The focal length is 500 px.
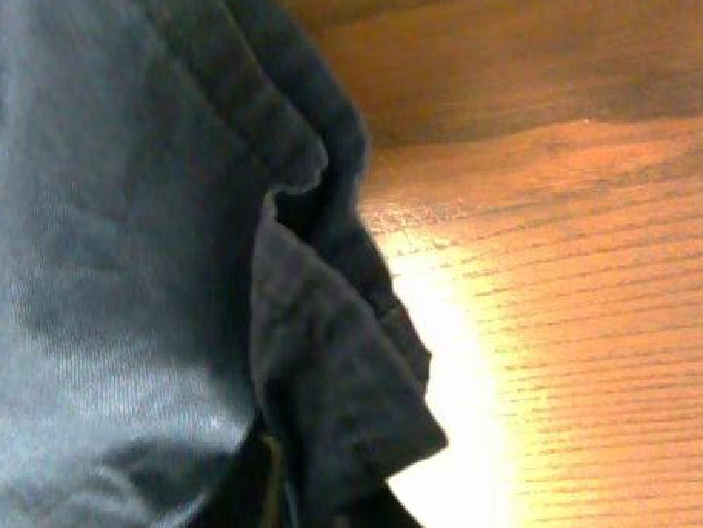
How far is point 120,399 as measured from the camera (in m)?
0.142

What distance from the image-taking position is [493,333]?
0.134 meters

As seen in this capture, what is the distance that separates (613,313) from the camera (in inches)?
5.19

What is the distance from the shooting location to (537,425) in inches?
5.76

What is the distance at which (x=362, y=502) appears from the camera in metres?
0.063

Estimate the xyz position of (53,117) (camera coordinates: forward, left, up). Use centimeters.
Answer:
(11.7, 7.5, 3.7)

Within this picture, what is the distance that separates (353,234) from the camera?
0.404 feet

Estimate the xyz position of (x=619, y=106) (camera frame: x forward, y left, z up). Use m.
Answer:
(0.112, -0.057, 0.033)

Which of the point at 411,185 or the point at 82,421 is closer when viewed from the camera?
the point at 411,185

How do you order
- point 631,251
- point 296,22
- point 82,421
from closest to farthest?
point 296,22
point 631,251
point 82,421

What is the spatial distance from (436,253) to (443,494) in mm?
81

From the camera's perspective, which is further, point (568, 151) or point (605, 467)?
point (605, 467)

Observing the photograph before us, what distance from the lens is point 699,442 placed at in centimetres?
14.8

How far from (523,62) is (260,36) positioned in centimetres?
5.7

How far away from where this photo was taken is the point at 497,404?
0.144 metres

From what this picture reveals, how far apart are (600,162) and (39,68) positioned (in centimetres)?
13.3

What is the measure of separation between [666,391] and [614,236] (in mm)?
49

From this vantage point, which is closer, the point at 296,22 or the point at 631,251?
the point at 296,22

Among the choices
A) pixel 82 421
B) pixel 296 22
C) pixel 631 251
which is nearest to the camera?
pixel 296 22

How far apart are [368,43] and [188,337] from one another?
8.8 cm

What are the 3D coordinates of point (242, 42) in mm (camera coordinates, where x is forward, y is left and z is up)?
(111, 25, 50)

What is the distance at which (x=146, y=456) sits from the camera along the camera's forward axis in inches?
5.86

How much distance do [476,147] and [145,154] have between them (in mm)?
81
